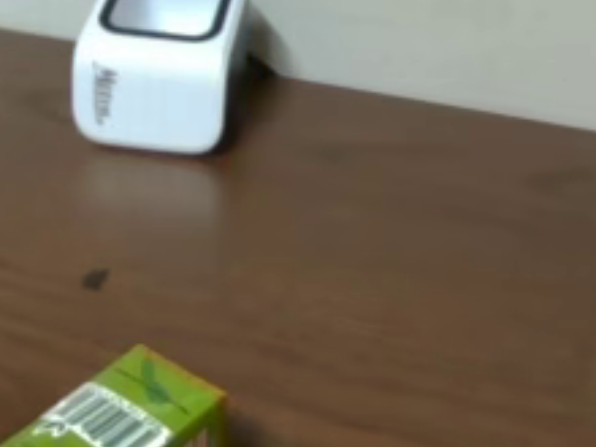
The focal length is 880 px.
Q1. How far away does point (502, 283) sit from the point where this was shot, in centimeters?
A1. 42.6 cm

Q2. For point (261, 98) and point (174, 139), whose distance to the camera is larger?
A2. Point (261, 98)

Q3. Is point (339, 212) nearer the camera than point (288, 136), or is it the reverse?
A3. Point (339, 212)

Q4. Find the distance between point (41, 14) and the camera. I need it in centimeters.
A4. 64.8 cm

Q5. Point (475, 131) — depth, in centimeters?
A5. 57.0 cm

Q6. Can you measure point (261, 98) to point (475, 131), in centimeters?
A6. 14.4 cm

